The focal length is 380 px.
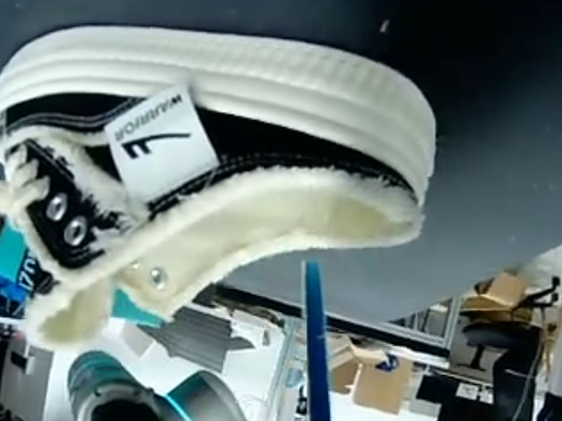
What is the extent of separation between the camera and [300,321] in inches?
57.26

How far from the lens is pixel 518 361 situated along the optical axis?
1864mm

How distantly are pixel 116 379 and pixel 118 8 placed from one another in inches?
13.75

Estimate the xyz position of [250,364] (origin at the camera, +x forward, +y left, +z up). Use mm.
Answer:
(2999, 276, -1303)

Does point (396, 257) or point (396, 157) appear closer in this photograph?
point (396, 157)

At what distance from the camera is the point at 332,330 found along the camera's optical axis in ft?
4.690

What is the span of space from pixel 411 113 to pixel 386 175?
2.7 cm

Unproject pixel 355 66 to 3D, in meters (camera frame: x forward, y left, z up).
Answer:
(0.124, -0.025, 0.052)

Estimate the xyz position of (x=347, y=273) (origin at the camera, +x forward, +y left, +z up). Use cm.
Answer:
(42.3, -7.6, -7.3)

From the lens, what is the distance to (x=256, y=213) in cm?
18.2

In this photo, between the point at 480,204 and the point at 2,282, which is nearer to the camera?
the point at 480,204

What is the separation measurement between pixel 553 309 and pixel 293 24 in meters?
2.695

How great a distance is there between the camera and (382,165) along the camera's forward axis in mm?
121

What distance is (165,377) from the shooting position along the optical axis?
3.161 metres

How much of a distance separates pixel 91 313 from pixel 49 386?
161.58 inches

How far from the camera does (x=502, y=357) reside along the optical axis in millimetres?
1965

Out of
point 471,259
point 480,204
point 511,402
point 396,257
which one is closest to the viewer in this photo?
point 480,204

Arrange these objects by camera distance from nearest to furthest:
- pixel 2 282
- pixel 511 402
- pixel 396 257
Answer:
pixel 396 257 < pixel 511 402 < pixel 2 282

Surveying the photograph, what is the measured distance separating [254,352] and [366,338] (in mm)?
1913

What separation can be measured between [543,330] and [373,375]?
4.095ft

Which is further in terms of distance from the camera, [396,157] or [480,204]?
[480,204]

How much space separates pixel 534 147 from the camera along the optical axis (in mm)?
127

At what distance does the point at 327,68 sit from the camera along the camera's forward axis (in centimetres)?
12.4
